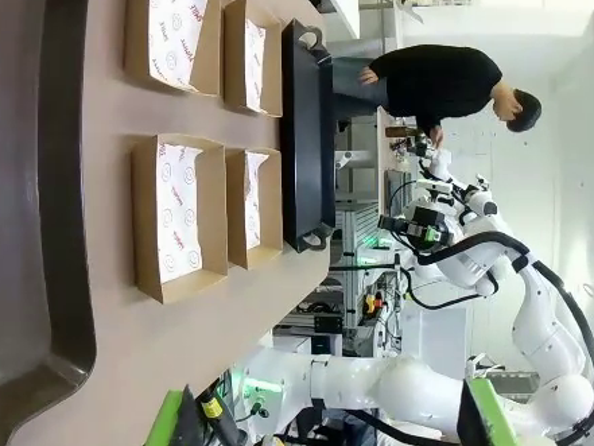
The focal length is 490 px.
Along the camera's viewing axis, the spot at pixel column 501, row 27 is 154 inches out.
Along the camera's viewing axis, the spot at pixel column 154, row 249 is 16 inches out.
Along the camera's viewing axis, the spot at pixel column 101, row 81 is 14 inches out.
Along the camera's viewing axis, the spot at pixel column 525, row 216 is 180 inches out.
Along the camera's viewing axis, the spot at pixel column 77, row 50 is 11 inches out.
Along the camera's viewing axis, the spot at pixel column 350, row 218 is 103 inches out.
